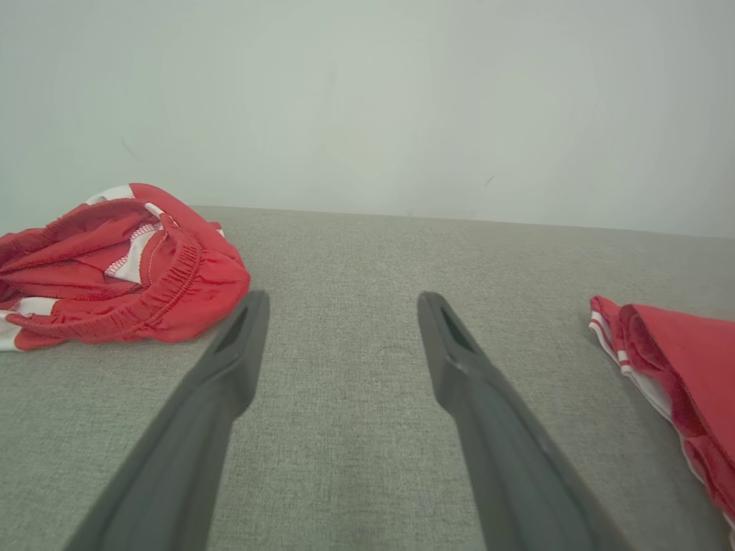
> Estimate depth: the point at (x=234, y=47).
48.9 cm from the camera.
> From where the camera sits, does the point at (x=334, y=419) lie nearer than the point at (x=75, y=79)? Yes or no?
yes
> Between the point at (x=334, y=419) and the point at (x=181, y=248), what's the distance?
Roughly 14.5 cm.
> is the camera less than 40 cm away from the point at (x=109, y=238)
Yes or no?
yes
> What is the true 3D distance from the point at (x=276, y=215) to the point at (x=234, y=47)?
Around 26.8 cm.
> Where along the depth axis is the point at (x=276, y=215), counting from the camera?
41.8 cm from the camera.
